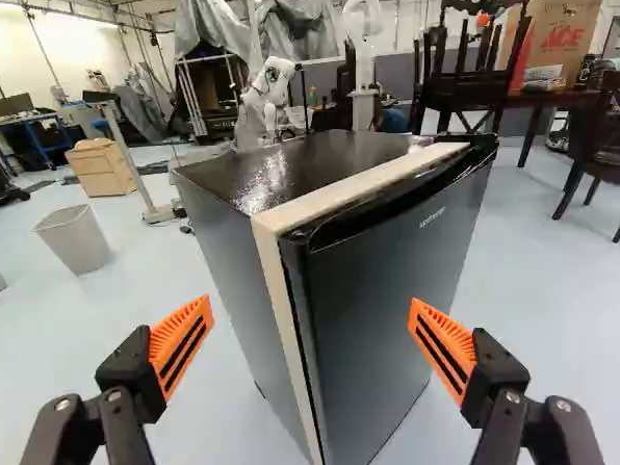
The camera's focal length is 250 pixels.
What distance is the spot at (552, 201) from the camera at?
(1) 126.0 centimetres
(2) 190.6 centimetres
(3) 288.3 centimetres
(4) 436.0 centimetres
2
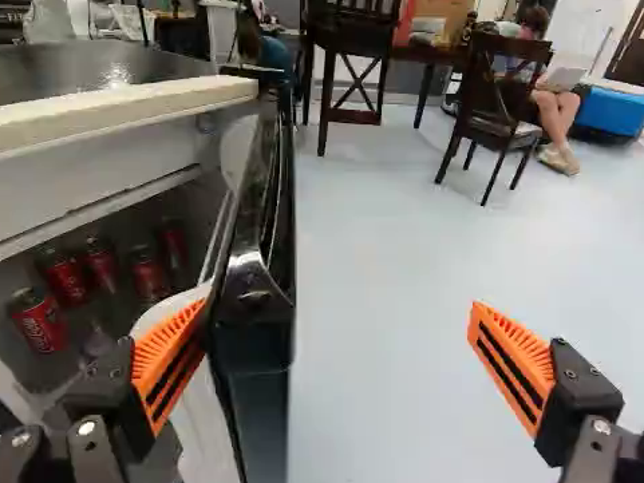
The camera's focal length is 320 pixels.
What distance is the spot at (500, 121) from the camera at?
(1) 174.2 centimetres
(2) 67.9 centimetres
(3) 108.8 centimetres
1
